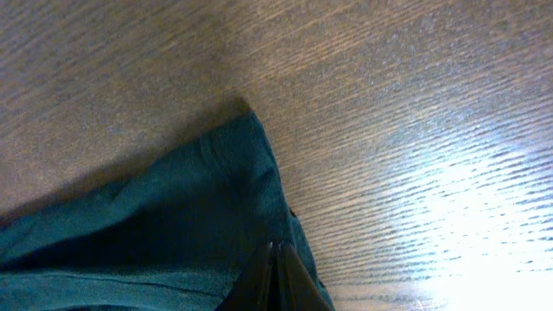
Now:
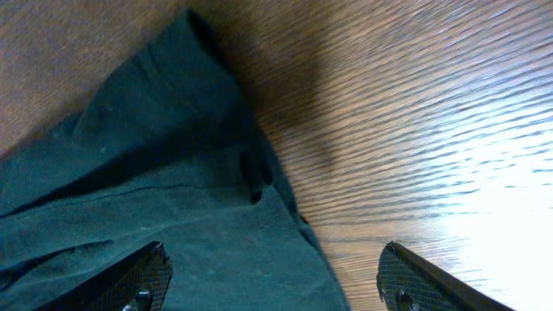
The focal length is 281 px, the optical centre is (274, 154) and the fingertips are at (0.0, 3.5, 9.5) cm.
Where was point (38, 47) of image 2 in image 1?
[86, 124]
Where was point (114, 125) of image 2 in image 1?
[156, 194]
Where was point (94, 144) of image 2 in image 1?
[133, 208]
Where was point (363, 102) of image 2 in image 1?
[370, 186]
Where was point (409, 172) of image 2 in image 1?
[407, 241]
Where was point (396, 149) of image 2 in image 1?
[395, 223]
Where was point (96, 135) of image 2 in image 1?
[137, 200]
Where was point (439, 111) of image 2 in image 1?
[430, 194]
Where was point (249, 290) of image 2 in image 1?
out of view
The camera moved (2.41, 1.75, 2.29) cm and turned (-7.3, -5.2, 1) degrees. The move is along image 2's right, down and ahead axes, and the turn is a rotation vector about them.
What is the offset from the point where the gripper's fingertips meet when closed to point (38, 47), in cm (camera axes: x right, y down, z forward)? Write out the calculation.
Same point in image 1: (86, 124)
Lens distortion: small
With the camera's turn undone = (86, 124) rotated by (7.3, 5.2, -1) degrees = (117, 93)
Disparity in x = 117 - 38 = 79 px
Pixels from centre = 117 - 274 = -157 px
Depth = (focal length * move right - pixels from centre * move ahead) / disparity = (281 * 2.41 - (-157) * 2.29) / 79 = (677.21 - (-359.53)) / 79 = 1036.74 / 79 = 13.1 cm
Right of the camera = (x - centre x) * depth / focal length = (38 - 274) * 13.1 / 281 = -11.0 cm
Down from the camera = (y - centre y) * depth / focal length = (47 - 154) * 13.1 / 281 = -5.0 cm
From the fingertips = (right, down, depth) - fingertips = (-11.0, -5.0, 13.1) - (0.0, 3.5, 9.5) = (-11.0, -8.5, 3.6) cm
If I closed now, would that point be between the fingertips? no
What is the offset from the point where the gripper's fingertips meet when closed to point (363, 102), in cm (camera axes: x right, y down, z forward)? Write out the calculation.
Same point in image 1: (370, 186)
Lens distortion: small
With the camera's turn undone = (370, 186) rotated by (7.3, 5.2, -1) degrees = (399, 149)
Disparity in y = 149 - 102 = 47 px
Pixels from centre = 149 - 154 = -5 px
Depth = (focal length * move down - pixels from centre * move ahead) / disparity = (281 * 1.75 - (-5) * 2.29) / 47 = (491.75 - (-11.45)) / 47 = 503.2 / 47 = 10.7 cm
Right of the camera = (x - centre x) * depth / focal length = (363 - 274) * 10.7 / 281 = 3.4 cm
Down from the camera = (y - centre y) * depth / focal length = (102 - 154) * 10.7 / 281 = -2.0 cm
From the fingertips = (right, down, depth) - fingertips = (3.4, -2.0, 10.7) - (0.0, 3.5, 9.5) = (3.4, -5.5, 1.2) cm
If I closed now, would that point be between the fingertips? no
